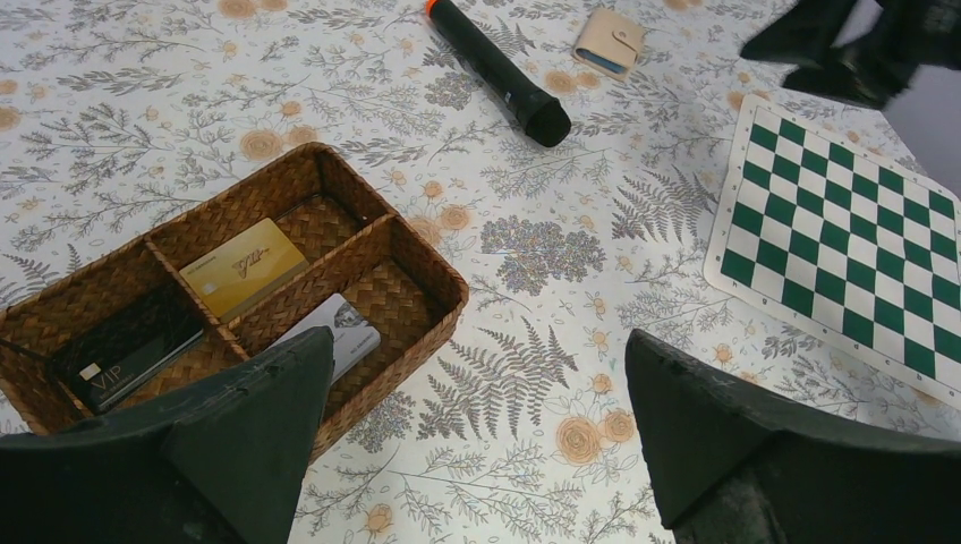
Input: Looking at this photo, what's the depth of the brown woven partitioned basket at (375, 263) in centimetres?
Output: About 43.8 cm.
Input: The brown woven partitioned basket left of the gripper? True or false?
Output: True.
